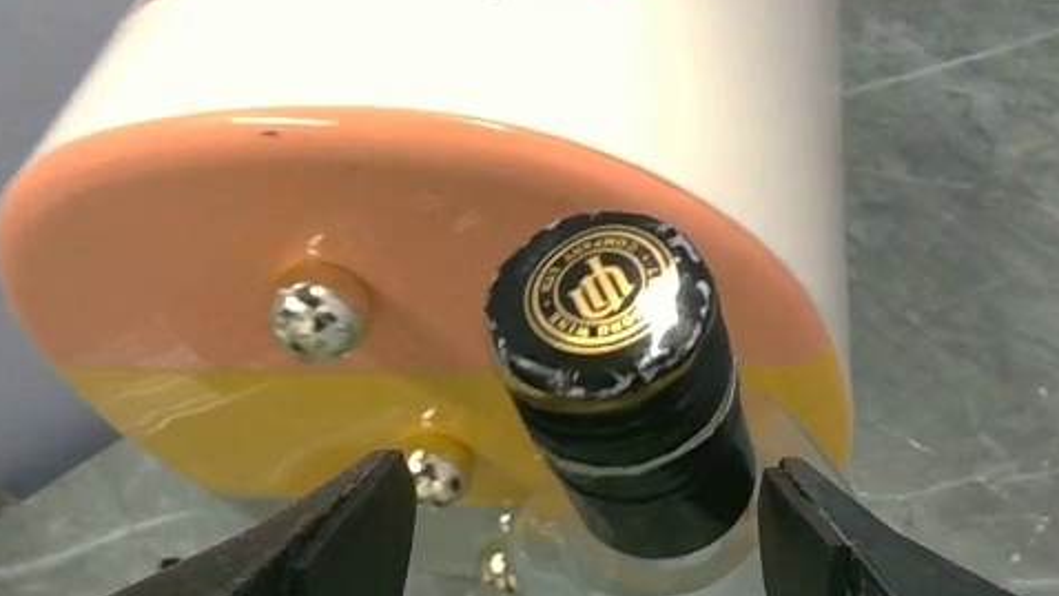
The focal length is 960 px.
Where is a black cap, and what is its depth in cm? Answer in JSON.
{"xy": [608, 331], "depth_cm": 11.0}
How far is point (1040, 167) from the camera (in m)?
0.458
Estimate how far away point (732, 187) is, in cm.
20.0
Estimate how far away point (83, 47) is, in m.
0.385
